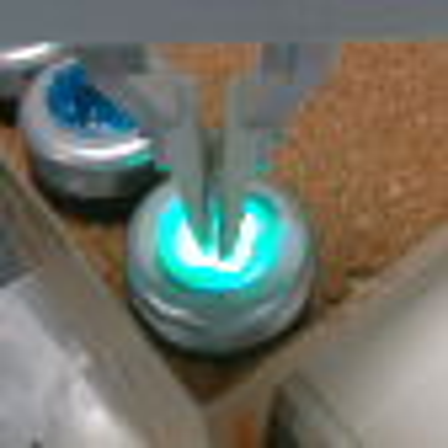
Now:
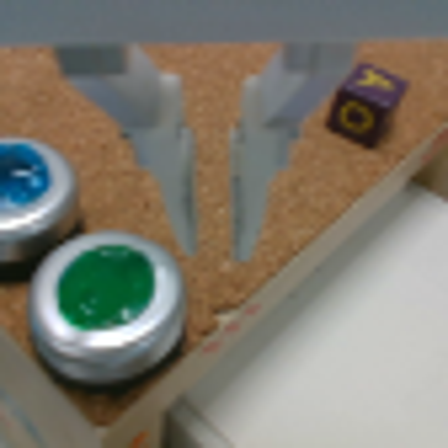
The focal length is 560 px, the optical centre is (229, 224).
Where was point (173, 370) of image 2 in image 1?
[292, 343]
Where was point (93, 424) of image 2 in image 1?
[194, 397]
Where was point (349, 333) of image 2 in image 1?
out of view
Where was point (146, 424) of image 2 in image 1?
[254, 400]
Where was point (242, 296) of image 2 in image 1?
[382, 259]
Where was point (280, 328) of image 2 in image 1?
[414, 298]
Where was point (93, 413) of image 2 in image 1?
[194, 385]
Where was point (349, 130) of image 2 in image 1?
out of view
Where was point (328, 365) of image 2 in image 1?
out of view
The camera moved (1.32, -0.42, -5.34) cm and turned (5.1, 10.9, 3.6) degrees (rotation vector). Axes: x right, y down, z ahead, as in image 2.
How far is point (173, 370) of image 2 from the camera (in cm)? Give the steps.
Match in image 1: (292, 343)
Lens distortion: small
Without the rotation = (292, 343) rotated by (-5.1, -10.9, -3.6) degrees = (194, 395)
Disparity in y = 395 - 370 = 25 px
Pixels from centre = 395 - 224 = 171 px
Depth = (focal length · move down - pixels from centre · move ahead) / disparity = (560 · (-0.42) - 171 · (-5.34)) / 25 = (-235.2 - (-913.14)) / 25 = 677.94 / 25 = 27.1 cm
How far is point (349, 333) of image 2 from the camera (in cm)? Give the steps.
Match in image 1: out of view, so can't triangulate
Depth ≈ 40.4 cm
